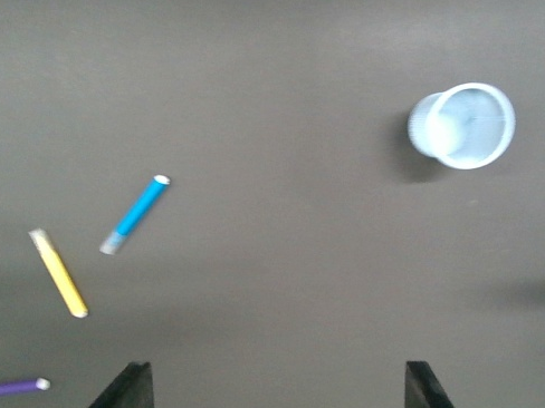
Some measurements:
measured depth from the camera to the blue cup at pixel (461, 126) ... 54.1 centimeters
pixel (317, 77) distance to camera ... 54.3 centimeters
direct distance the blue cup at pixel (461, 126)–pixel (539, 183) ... 13.6 centimeters
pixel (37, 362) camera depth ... 64.4 centimeters
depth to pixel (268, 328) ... 61.5 centimeters
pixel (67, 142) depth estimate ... 57.6 centimeters
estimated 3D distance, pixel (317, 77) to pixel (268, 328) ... 35.0 centimeters
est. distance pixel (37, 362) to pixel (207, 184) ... 37.5 centimeters
